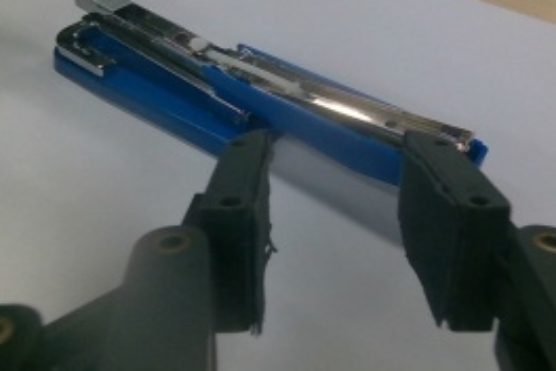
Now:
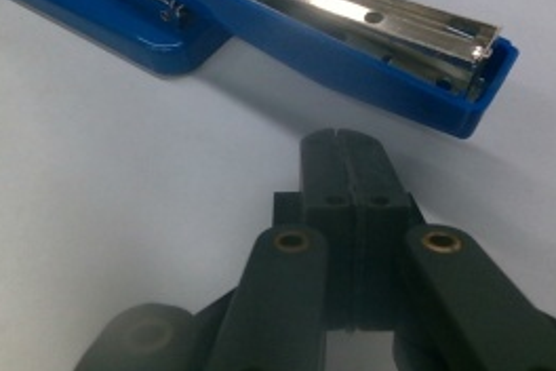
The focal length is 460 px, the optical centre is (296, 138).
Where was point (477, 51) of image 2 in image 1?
[459, 147]
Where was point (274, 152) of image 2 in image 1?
[316, 220]
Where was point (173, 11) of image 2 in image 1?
[243, 117]
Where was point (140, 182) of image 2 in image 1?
hidden
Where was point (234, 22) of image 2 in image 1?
[290, 125]
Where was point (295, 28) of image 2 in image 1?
[337, 130]
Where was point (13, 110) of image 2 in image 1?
[118, 184]
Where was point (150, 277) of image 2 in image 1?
hidden
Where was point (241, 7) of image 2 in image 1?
[297, 115]
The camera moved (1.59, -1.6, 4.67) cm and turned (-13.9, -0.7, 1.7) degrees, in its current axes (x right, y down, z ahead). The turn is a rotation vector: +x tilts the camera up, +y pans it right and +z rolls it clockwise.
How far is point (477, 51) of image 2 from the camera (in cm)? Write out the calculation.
Match in image 1: (459, 147)
Lens distortion: small
With the camera's turn undone = (459, 147) rotated by (13.9, 0.7, -1.7) degrees = (468, 28)
Disparity in y = 28 - 51 = -23 px
Pixels from centre = 28 - 138 = -110 px
Depth = (focal length * move down - pixels from centre * move ahead) / disparity = (460 * (-1.6) - (-110) * 4.67) / (-23) = (-736 - (-513.7)) / (-23) = -222.3 / (-23) = 9.7 cm
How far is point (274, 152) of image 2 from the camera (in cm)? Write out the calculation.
Match in image 1: (316, 220)
Lens distortion: small
With the camera's turn undone = (316, 220) rotated by (13.9, 0.7, -1.7) degrees = (322, 107)
Disparity in x = 322 - 274 = 48 px
Pixels from centre = 322 - 296 = 26 px
Depth = (focal length * move right - pixels from centre * move ahead) / disparity = (460 * 1.59 - 26 * 4.67) / 48 = (731.4 - 121.42) / 48 = 609.98 / 48 = 12.7 cm
